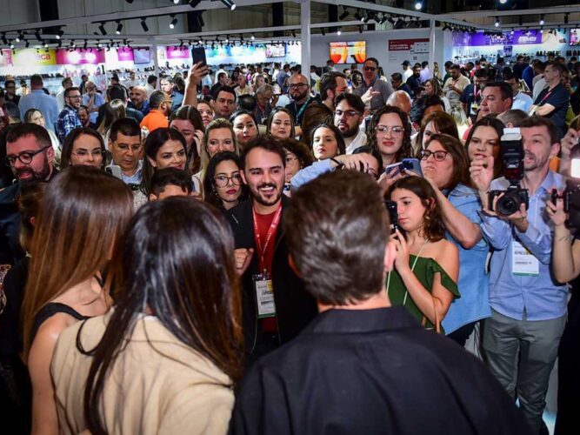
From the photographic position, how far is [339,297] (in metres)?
1.08

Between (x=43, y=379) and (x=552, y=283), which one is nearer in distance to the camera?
(x=43, y=379)

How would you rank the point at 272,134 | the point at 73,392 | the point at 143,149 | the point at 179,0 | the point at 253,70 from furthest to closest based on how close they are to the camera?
the point at 253,70 > the point at 179,0 > the point at 272,134 > the point at 143,149 > the point at 73,392

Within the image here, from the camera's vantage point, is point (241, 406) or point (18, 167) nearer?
point (241, 406)

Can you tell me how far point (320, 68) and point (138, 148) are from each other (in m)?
14.5

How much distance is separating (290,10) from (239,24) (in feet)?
9.58

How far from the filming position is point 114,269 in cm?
150

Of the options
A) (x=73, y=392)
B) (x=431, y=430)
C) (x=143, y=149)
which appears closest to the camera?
(x=431, y=430)

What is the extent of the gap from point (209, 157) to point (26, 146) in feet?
4.23

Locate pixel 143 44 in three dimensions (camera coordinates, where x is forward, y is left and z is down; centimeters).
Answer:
(1652, 462, -546)

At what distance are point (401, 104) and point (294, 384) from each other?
434 cm

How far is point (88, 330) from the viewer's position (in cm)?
124

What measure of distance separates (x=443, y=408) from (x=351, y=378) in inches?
7.7

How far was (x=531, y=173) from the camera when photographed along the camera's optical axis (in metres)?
2.47

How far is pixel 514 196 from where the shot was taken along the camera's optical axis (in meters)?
2.12

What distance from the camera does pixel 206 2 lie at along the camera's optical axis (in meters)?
7.70

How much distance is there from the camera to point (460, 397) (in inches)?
41.2

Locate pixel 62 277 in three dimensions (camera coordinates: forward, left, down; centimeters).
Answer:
(146, 64, 17)

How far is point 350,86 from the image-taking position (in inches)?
469

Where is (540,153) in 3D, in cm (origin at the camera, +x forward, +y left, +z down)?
(246, -116, -30)

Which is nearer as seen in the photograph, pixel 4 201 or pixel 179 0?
pixel 4 201

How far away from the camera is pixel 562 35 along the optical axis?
1994 centimetres

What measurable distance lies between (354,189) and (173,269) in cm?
43
